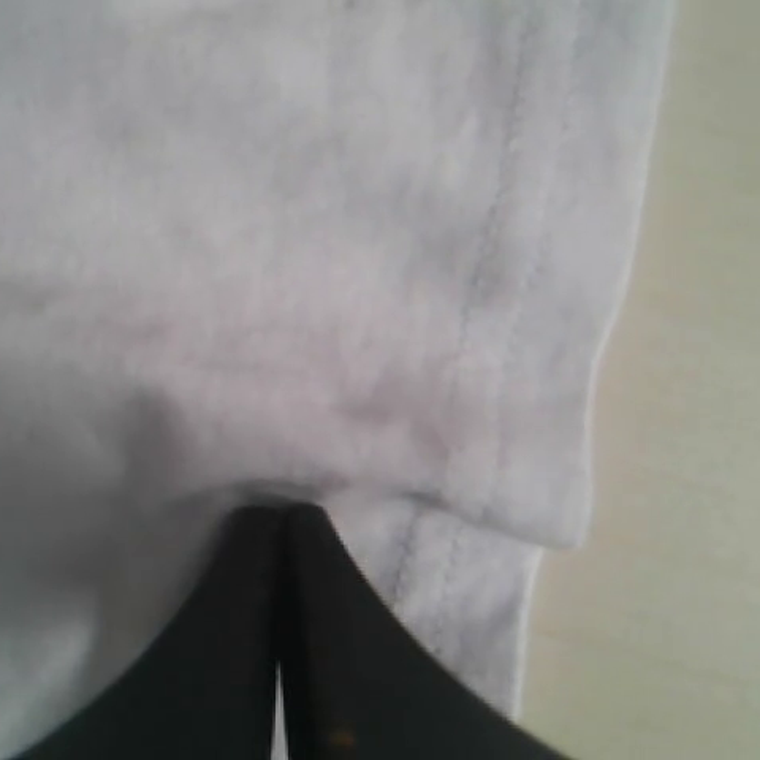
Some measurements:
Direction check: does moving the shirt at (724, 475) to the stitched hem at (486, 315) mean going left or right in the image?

Left

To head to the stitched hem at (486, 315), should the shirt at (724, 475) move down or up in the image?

Up

